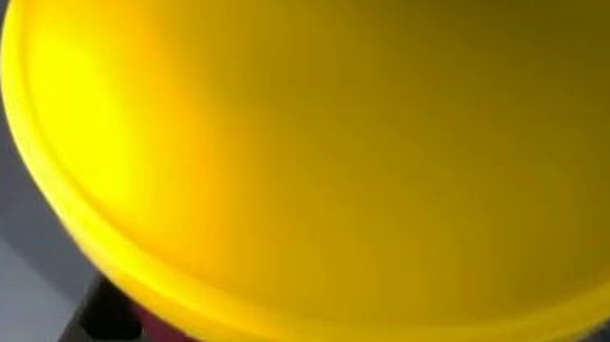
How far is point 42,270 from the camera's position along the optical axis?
24.6cm

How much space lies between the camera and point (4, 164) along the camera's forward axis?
0.28 meters

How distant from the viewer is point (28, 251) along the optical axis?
0.822ft

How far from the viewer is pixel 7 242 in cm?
25.2

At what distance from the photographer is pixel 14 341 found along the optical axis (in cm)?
22.5
